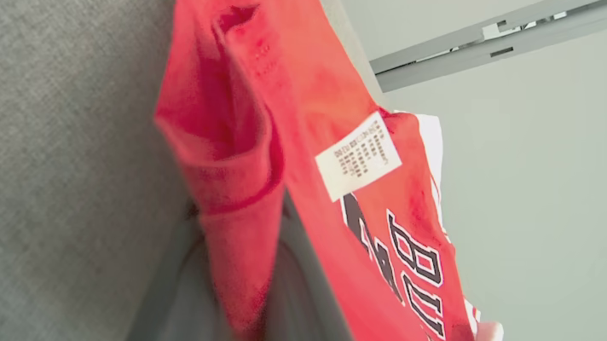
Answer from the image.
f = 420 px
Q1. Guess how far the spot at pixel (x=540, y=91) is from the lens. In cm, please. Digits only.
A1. 77.0

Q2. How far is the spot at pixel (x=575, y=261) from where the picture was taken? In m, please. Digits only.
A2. 0.975

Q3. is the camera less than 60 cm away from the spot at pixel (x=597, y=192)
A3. no

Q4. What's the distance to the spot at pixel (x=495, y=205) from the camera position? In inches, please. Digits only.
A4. 36.8

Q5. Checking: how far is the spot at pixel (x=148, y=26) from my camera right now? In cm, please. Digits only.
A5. 13.5

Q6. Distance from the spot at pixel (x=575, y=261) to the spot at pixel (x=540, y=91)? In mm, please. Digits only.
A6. 415

